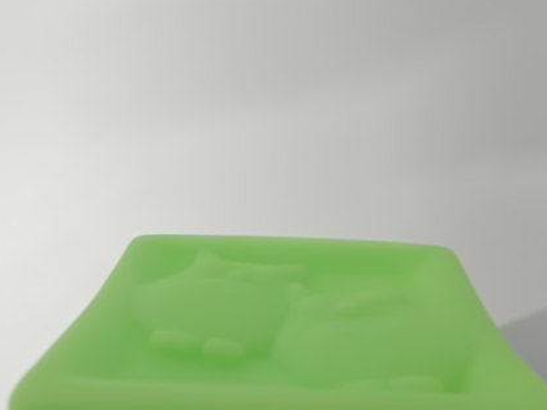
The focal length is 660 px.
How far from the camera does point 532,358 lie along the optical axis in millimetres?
248

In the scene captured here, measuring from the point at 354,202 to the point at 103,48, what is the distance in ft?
0.332

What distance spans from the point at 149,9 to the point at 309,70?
0.057 metres

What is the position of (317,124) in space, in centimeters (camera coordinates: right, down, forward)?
(1.5, -2.8, 23.2)

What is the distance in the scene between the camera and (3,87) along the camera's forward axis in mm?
235

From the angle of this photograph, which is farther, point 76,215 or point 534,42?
point 76,215

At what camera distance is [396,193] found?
0.236 meters

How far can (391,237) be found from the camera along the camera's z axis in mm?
240

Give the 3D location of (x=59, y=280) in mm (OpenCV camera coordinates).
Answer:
(-80, 29, 251)

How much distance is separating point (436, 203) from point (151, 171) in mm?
103

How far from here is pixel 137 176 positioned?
0.787ft

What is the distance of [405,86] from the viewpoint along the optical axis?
228 mm

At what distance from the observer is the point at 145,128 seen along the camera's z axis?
0.236m

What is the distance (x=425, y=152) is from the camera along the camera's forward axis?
0.763 feet

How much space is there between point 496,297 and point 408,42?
0.099 meters

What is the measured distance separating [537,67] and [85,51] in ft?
0.501

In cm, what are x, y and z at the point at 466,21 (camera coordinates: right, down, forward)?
(6.4, -6.1, 22.2)

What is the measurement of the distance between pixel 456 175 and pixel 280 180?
6.3cm

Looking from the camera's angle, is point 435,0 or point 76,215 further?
point 76,215

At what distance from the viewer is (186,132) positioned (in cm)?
23.5
